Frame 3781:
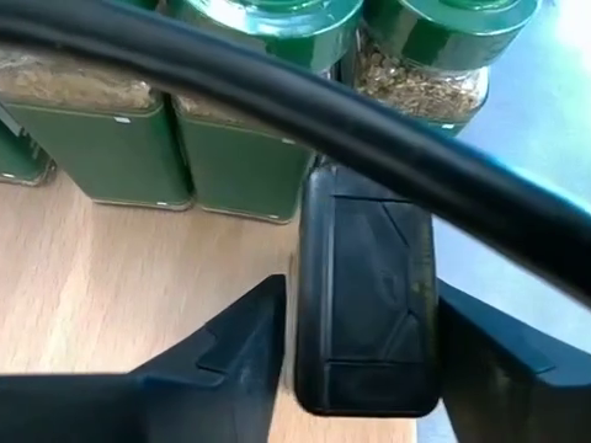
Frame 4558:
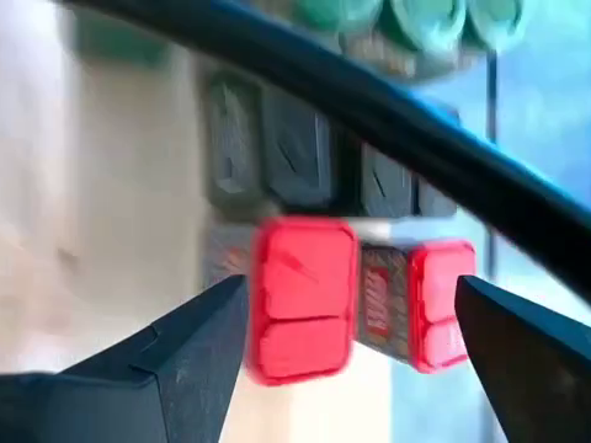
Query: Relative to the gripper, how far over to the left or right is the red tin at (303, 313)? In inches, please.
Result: Left: 0.6 inches
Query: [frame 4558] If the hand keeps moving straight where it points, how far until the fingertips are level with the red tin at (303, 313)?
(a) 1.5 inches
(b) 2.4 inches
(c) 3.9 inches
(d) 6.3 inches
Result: a
